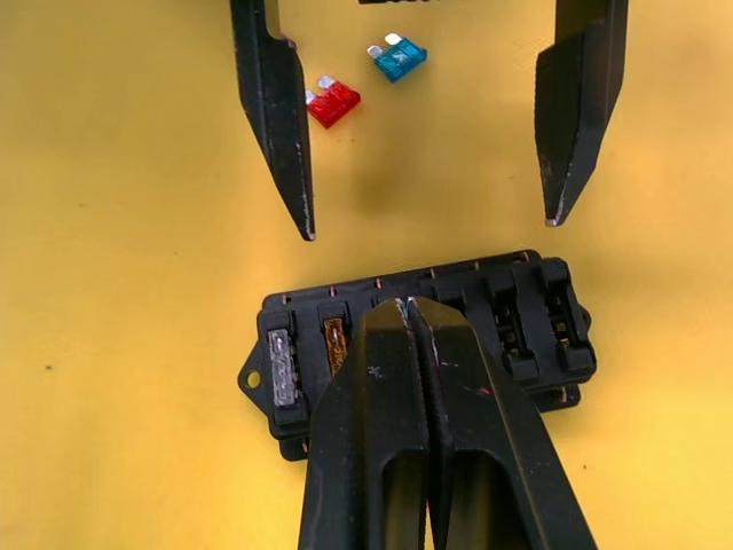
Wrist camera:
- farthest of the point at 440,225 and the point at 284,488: The point at 440,225.
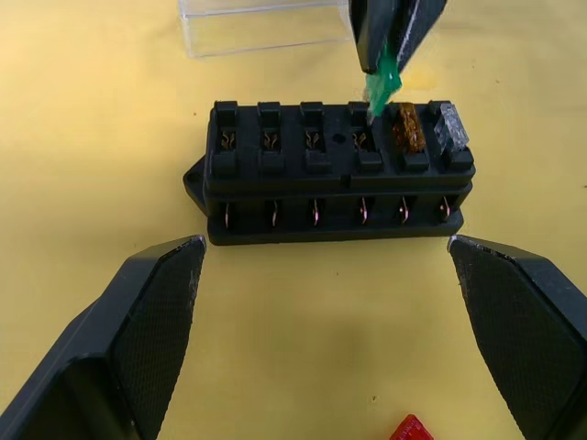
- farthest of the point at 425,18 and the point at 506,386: The point at 425,18.
